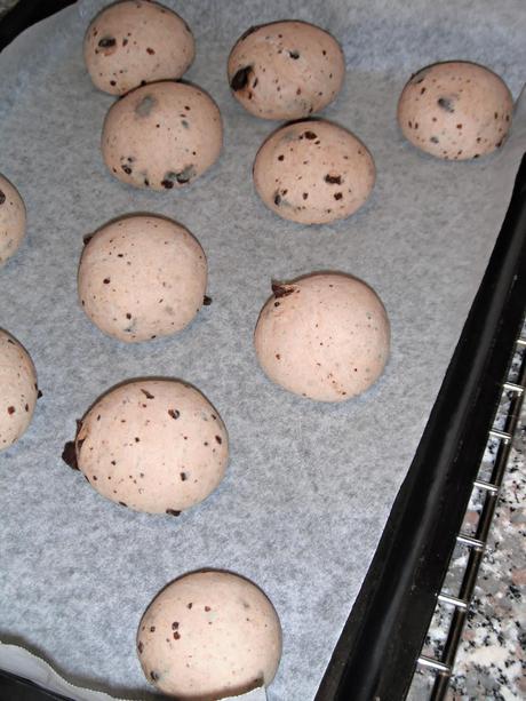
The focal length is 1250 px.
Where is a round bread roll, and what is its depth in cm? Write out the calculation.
Location: (152, 446)
Edge pixels: (66, 445), (228, 452)
Size in the image = √((228 - 66)² + (452 - 445)²) = 162 px
Actual size ≈ 6.9 cm
Depth = focal length × actual size / size in the image = 1250 × 6.9 / 162 = 53.2 cm
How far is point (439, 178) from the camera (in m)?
0.64
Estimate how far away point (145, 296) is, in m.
0.57
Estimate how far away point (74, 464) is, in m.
0.55
